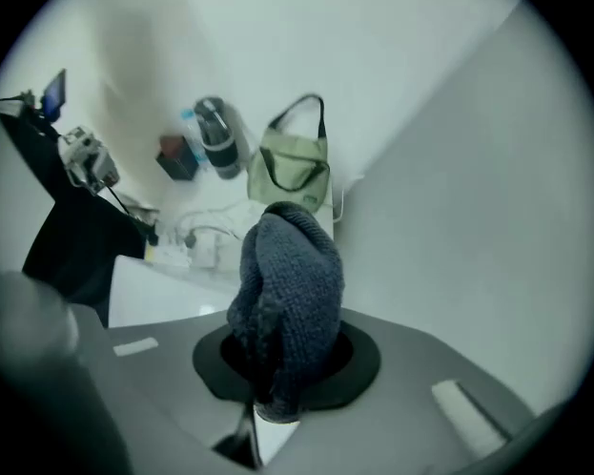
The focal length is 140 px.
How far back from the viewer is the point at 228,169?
1.233ft

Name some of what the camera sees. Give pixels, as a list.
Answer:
- cloth (290, 278)

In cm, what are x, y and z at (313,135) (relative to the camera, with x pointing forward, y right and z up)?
(35.2, 4.7, 28.7)

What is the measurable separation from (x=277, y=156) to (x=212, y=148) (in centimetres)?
17.3

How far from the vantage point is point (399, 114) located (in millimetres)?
236

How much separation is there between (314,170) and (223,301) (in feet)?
1.353

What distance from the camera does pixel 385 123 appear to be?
27.1 centimetres

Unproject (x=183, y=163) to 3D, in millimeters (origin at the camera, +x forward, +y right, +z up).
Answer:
(334, -343, 221)

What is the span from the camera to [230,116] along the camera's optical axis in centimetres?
28.3

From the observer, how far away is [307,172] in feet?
1.122

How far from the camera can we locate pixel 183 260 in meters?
0.332

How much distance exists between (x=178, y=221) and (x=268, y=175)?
11.89 inches

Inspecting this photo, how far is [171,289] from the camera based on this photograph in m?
0.313

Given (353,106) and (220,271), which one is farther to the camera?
(220,271)

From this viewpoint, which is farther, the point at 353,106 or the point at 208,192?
the point at 208,192

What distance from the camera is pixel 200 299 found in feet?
1.062

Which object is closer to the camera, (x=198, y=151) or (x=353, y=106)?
(x=353, y=106)

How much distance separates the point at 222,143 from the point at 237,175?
5.49 inches
